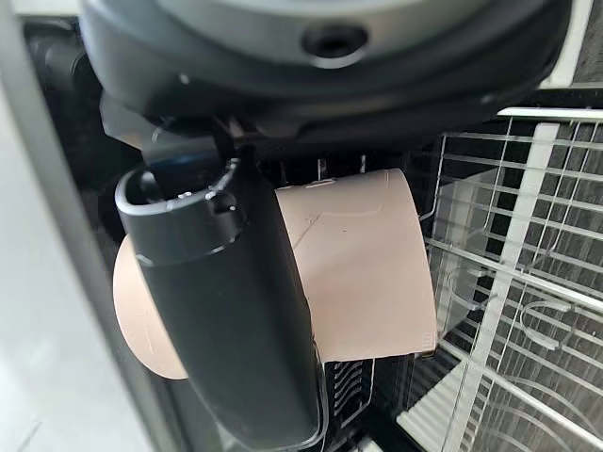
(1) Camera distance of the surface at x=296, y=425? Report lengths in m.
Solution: 0.081 m
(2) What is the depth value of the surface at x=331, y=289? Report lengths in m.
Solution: 0.099 m
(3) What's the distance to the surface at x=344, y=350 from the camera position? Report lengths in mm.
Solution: 105 mm
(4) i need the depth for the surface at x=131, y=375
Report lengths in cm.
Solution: 16.7 cm
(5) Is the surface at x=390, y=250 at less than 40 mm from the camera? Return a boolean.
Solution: False
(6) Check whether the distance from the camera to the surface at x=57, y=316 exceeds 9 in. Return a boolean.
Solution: False
